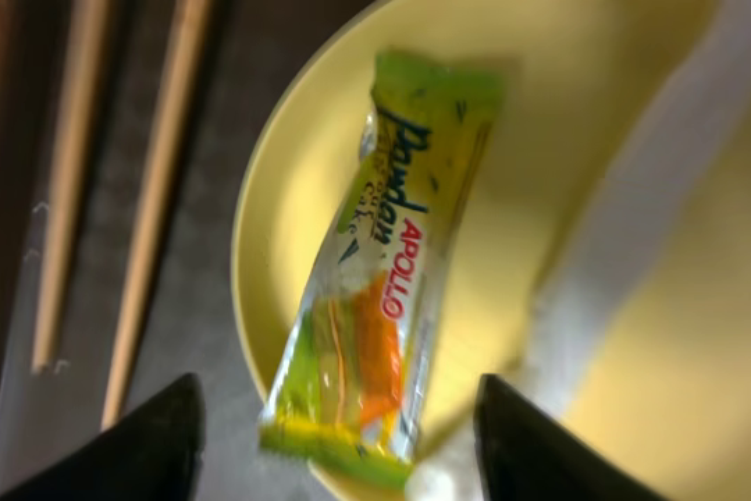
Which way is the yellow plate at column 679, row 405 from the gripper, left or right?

right

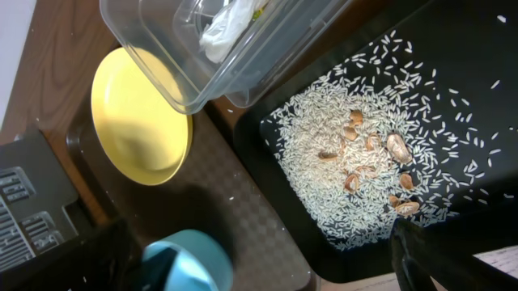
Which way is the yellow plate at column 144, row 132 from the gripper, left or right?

left

